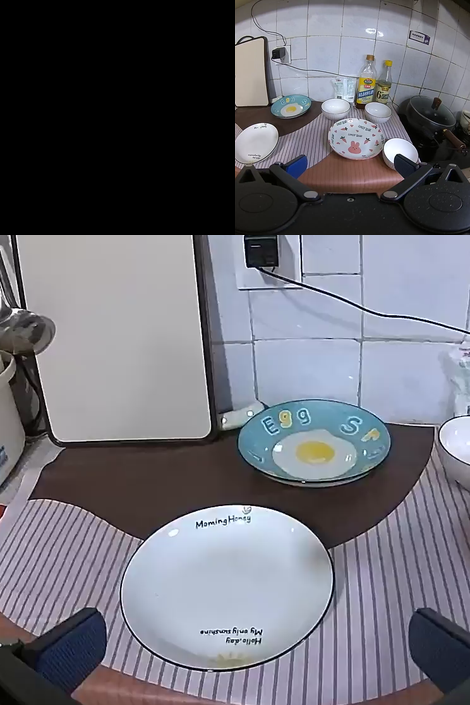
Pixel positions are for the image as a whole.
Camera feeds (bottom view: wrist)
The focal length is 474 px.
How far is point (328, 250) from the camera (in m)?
0.542
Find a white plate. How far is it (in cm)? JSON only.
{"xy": [227, 584], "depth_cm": 47.3}
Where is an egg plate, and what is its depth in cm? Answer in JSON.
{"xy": [314, 441], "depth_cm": 64.7}
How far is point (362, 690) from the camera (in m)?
0.371
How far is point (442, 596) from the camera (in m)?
0.437
